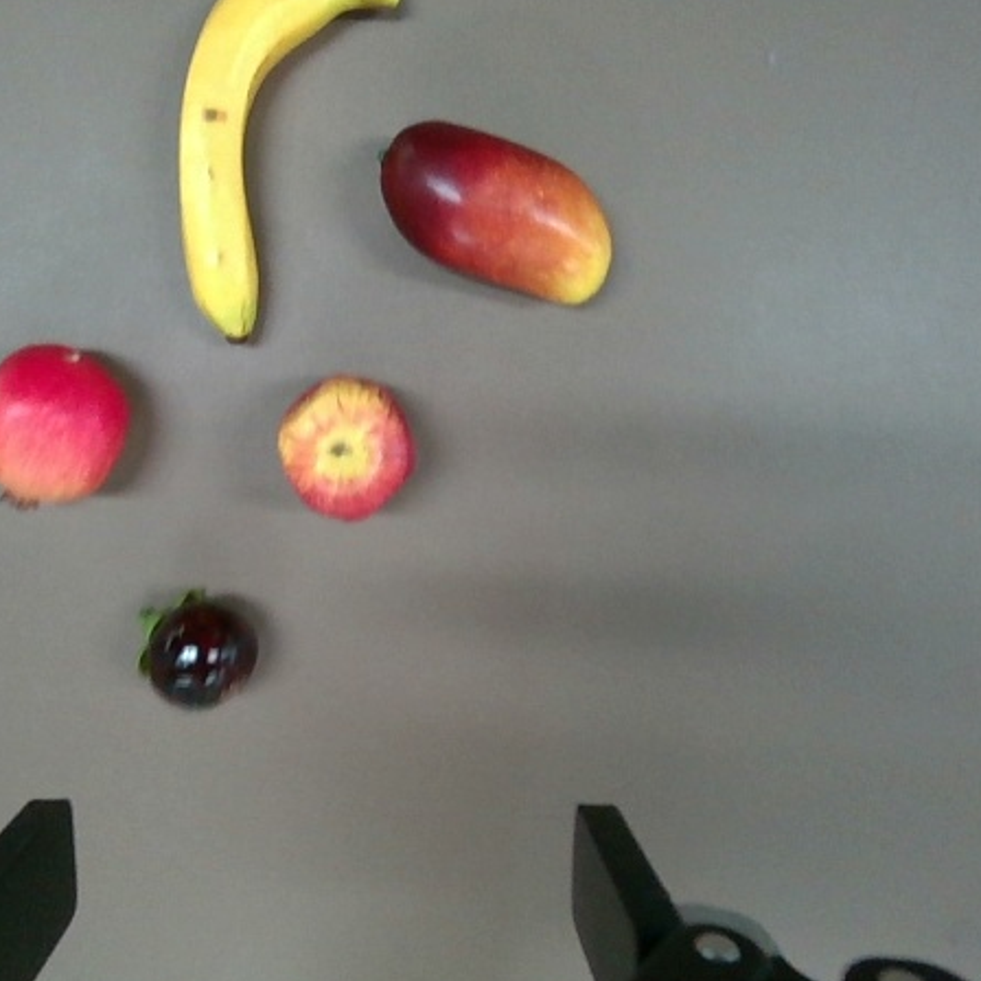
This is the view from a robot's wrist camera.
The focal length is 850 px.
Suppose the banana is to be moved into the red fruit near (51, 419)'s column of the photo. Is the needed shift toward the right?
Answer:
no
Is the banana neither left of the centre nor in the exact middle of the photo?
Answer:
no
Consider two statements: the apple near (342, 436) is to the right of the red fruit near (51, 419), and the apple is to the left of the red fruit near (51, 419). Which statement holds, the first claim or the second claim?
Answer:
the first claim
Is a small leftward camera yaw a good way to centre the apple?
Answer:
yes
